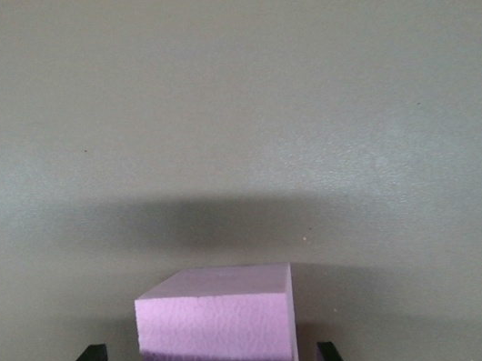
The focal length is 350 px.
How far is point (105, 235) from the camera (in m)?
0.206
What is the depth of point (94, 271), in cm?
20.8
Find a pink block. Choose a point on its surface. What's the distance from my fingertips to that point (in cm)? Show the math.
Where the fingertips would meet: pixel (212, 347), depth ~ 16.4 cm
Pink block: pixel (216, 326), depth ~ 13.7 cm
Ahead = object depth - fingertip depth = 13.7 - 16.4 = -2.7 cm
Right of the fingertips ~ 0.3 cm
Down from the fingertips ~ -1.8 cm
Distance = sqrt(ahead**2 + right**2 + down**2) = sqrt((-2.7)**2 + 0.3**2 + (-1.8)**2) = 3.3 cm
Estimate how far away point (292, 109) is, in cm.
18.5
